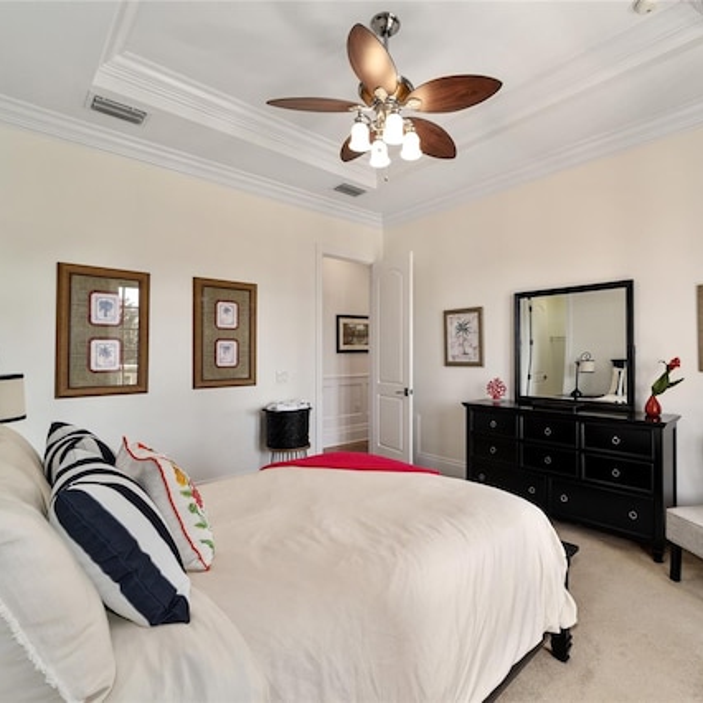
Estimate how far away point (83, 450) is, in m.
1.467
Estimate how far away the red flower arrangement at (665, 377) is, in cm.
282.1
